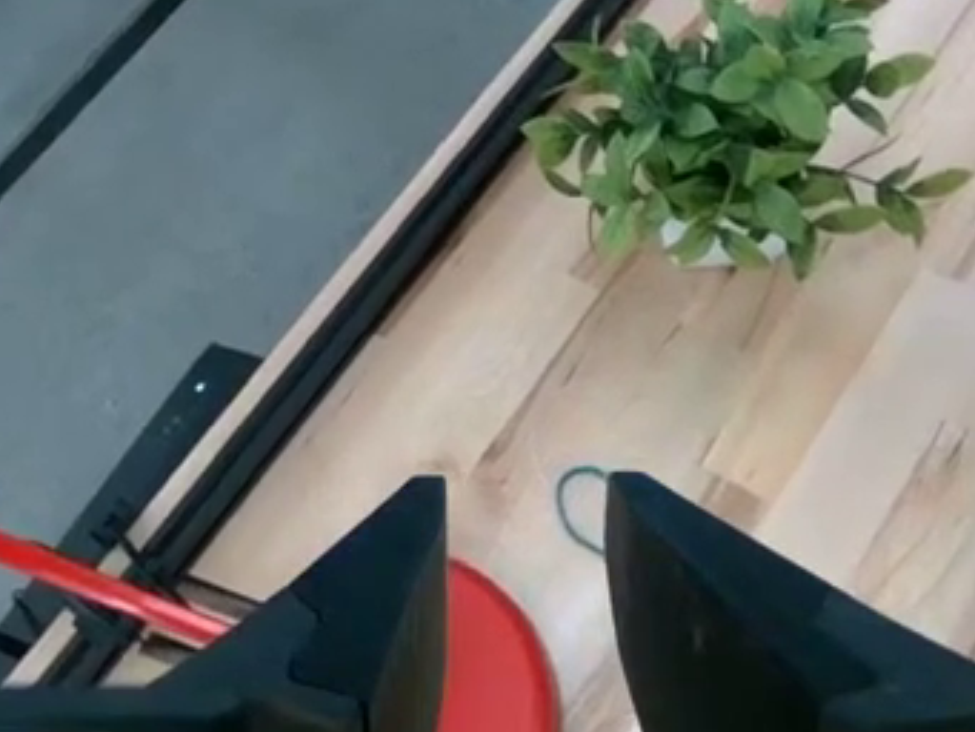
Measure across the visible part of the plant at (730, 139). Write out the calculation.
Real span: about 15.9 cm
Opposite edges: (577, 197), (930, 64)
Span in pixels = sqrt((930 - 577)^2 + (197 - 64)^2) = 377 px
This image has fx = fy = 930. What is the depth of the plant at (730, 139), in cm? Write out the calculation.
Distance from the camera = focal length * real span / span in pixels = 930 * 15.9 / 377 = 39.2 cm
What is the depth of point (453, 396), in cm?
49.6
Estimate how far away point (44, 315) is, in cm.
171.4
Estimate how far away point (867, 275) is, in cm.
47.4
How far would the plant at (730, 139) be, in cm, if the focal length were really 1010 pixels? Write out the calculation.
Distance from the camera = focal length * real span / span in pixels = 1010 * 15.9 / 377 = 42.6 cm
